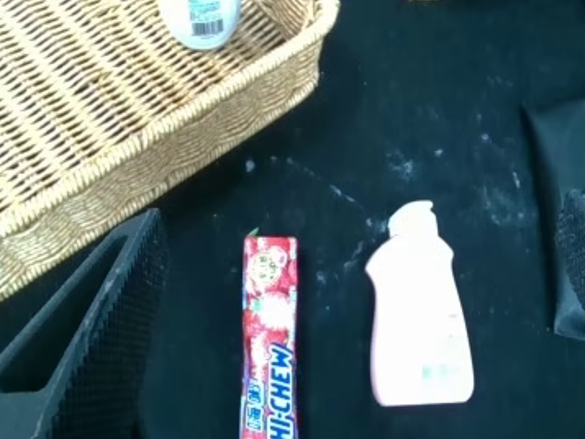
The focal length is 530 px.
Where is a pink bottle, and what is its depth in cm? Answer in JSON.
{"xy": [421, 372], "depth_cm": 27.5}
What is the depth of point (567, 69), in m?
0.39
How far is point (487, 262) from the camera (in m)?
0.33
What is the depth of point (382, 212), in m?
0.33
